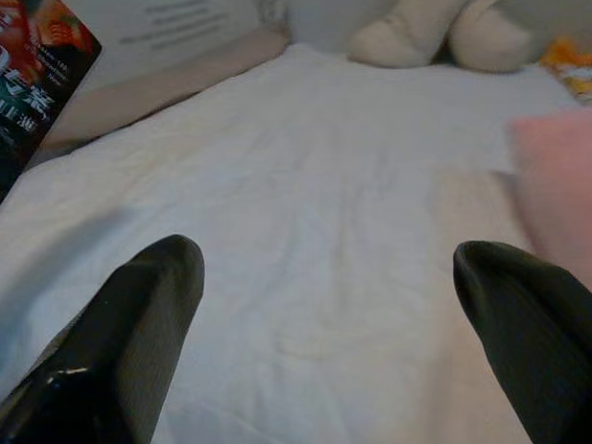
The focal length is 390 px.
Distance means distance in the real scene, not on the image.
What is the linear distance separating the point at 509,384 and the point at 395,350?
0.724 feet

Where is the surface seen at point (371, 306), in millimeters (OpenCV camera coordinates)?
(63, 70, 325)

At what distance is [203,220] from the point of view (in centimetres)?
42.2

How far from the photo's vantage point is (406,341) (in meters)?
0.29

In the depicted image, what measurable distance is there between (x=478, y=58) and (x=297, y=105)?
55.8cm

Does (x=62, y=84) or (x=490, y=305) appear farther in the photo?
(x=62, y=84)

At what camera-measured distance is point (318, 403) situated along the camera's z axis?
0.871 ft

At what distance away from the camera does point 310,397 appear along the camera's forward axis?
268 mm

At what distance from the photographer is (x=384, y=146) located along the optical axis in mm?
607

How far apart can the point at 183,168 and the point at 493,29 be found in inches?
35.33

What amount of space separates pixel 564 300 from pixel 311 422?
22.8 cm

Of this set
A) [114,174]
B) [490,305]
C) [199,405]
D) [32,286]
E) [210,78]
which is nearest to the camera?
[490,305]

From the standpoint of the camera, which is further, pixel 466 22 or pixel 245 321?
pixel 466 22

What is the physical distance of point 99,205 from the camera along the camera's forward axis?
1.465 ft

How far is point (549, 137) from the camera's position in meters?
0.40

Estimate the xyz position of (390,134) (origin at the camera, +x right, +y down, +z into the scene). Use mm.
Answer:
(156, -145, 648)

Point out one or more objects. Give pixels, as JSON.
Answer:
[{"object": "beige plush toy", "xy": [443, 34]}]

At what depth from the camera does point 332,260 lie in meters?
0.37
